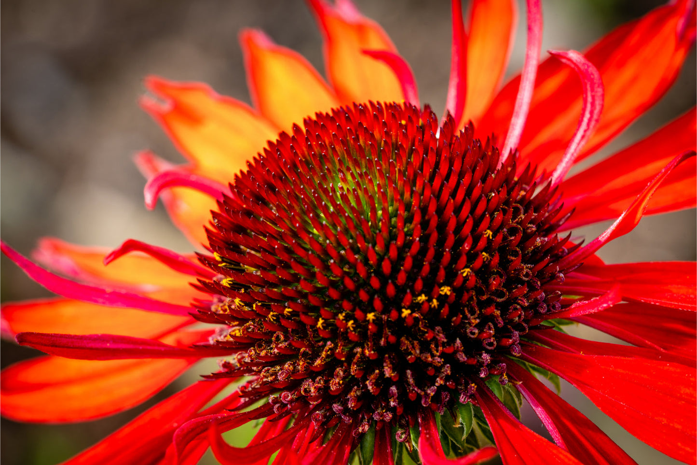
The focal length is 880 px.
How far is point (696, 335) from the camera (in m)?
0.07
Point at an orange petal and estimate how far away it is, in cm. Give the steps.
Location: (111, 272)
Edges: (32, 253), (191, 280)
Apparent size = √((191 - 32)² + (280 - 253)²) = 161 px
Actual size ≈ 1.8 cm
Depth = focal length · actual size / apparent size = 880 · 1.8 / 161 = 9.8 cm
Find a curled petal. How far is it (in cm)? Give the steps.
Location: (585, 110)
Edges: (557, 183), (587, 60)
Apparent size = √((587 - 557)² + (183 - 60)²) = 127 px
Actual size ≈ 1.1 cm
Depth = focal length · actual size / apparent size = 880 · 1.1 / 127 = 7.6 cm
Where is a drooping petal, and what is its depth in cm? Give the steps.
Location: (114, 345)
Edges: (18, 341), (229, 352)
Apparent size = √((229 - 18)² + (352 - 341)²) = 211 px
Actual size ≈ 1.7 cm
Depth = focal length · actual size / apparent size = 880 · 1.7 / 211 = 7.1 cm
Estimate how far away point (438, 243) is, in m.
0.07
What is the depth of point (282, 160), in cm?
8.1
